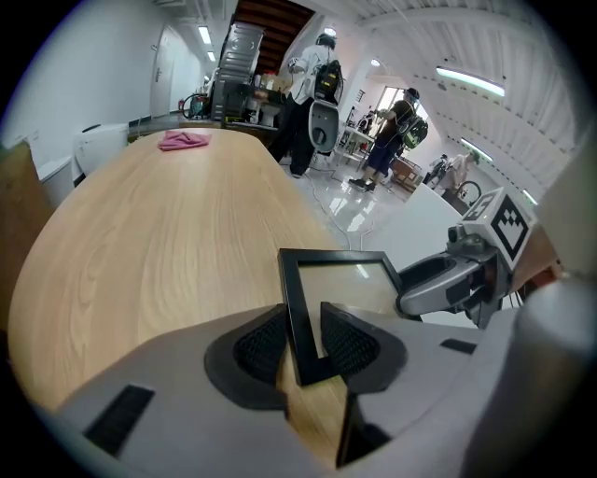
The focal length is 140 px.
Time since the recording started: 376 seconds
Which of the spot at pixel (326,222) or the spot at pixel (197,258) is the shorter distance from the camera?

The spot at pixel (197,258)

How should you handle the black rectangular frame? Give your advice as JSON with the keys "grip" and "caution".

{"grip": "hold it by its border with gentle, steady pressure", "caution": "avoid twisting it or pressing on the panel in the middle"}

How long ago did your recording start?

Your recording started 376 seconds ago.

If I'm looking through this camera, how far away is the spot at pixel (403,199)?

Roughly 108.6 inches

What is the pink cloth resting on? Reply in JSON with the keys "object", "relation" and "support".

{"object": "pink cloth", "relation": "on", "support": "wooden table"}

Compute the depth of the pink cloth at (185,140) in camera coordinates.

Roughly 11.1 inches

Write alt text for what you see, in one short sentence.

Two grippers hold a black rectangular frame at a wooden table while people stand in the room behind.

